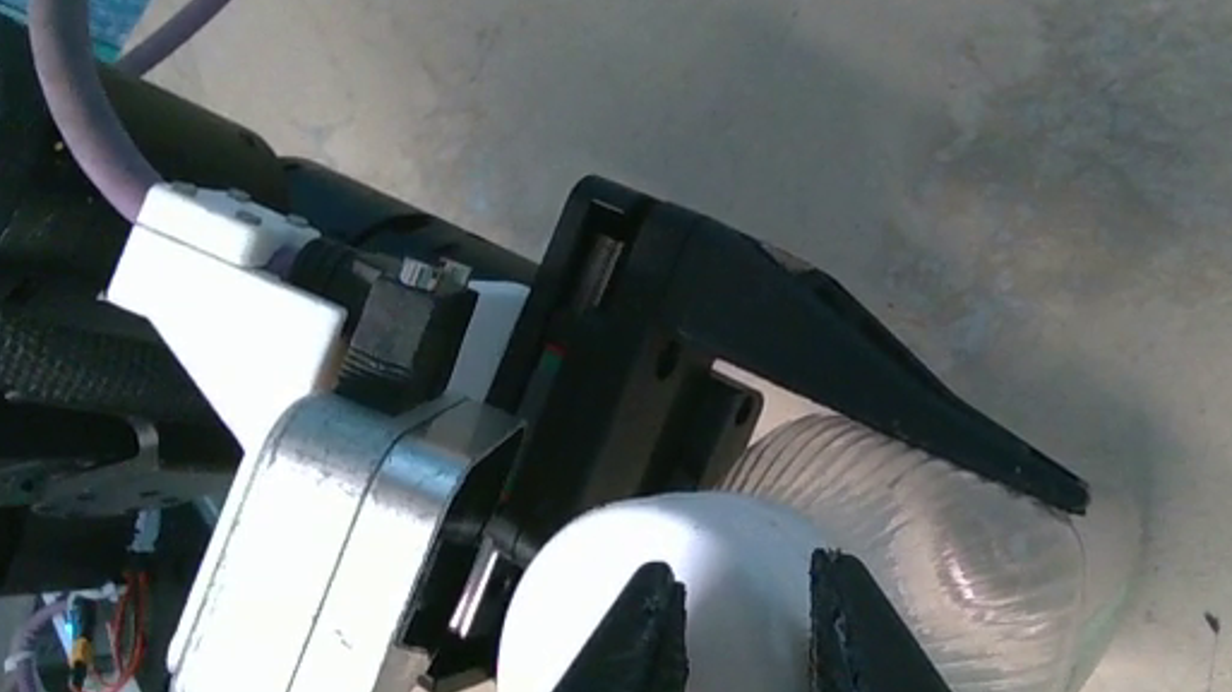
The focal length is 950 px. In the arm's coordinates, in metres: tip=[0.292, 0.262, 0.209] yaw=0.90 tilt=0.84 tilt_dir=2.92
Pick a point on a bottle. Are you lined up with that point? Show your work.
Bottle: pixel (976, 582)
Going straight down, the gripper lands at: (752, 608)
Error right in the picture ≈ 0.007 m
Error up in the picture ≈ -0.001 m
Picture right, in the arm's axes = (cos(yaw), sin(yaw)) = (cos(0.90), sin(0.90)) = (0.622, 0.783)
Picture up, in the arm's axes = (-sin(yaw), cos(yaw)) = (-0.783, 0.622)
Move = error right × picture right + error up × picture up = 0.007 × (0.622, 0.783) + (-0.001) × (-0.783, 0.622) = (0.005, 0.005) m
New position = tip + move = (0.292, 0.262) + (0.005, 0.005) = (0.297, 0.267) m
Distance to move = √(0.005² + 0.005²) = 0.007 m
Lined up (within 0.02 m)? 0.007 < 0.02, so yes
